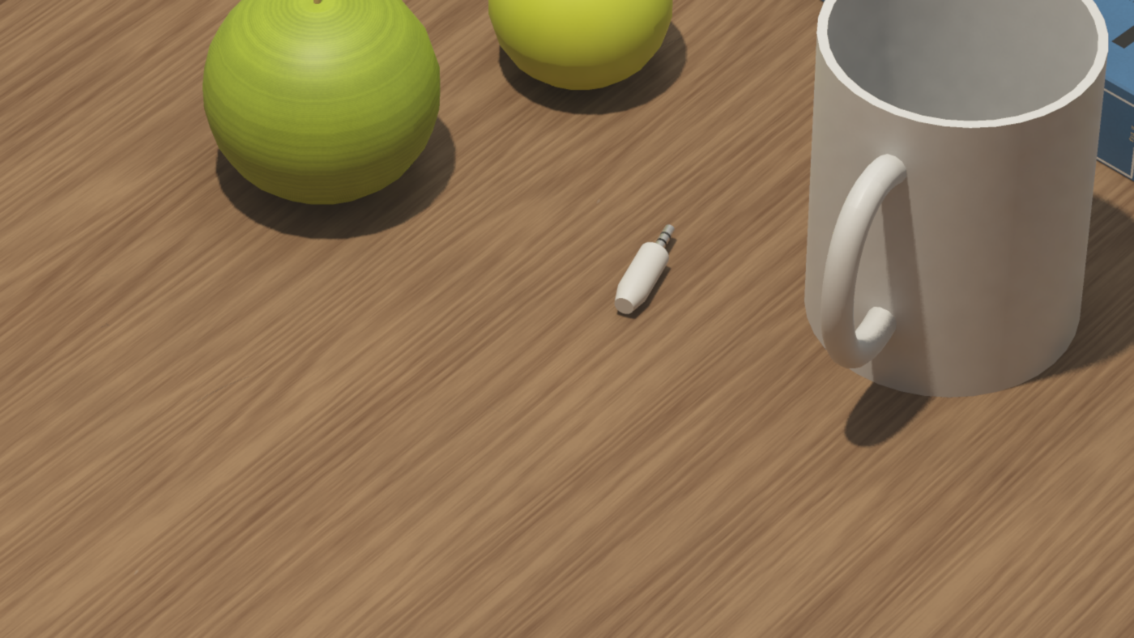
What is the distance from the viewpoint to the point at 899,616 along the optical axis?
4.187ft

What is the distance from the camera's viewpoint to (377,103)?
1.37 m

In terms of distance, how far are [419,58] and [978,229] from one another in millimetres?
199

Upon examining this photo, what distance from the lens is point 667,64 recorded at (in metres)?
1.47

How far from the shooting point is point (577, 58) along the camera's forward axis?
142.4 centimetres

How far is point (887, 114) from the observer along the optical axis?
1.28 m

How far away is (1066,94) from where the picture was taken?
4.411 feet

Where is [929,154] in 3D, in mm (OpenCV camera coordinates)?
(107, -49, 1280)

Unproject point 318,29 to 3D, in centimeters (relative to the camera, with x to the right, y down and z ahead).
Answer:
(-7.9, -9.2, 136.9)

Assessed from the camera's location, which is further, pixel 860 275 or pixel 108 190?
pixel 108 190

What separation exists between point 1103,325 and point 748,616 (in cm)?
17.2

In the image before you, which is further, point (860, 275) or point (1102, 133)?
point (1102, 133)

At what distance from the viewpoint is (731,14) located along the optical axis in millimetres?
1486

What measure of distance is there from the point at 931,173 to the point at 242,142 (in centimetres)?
23.2

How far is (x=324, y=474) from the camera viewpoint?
1.32 metres

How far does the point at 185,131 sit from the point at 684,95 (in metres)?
0.17
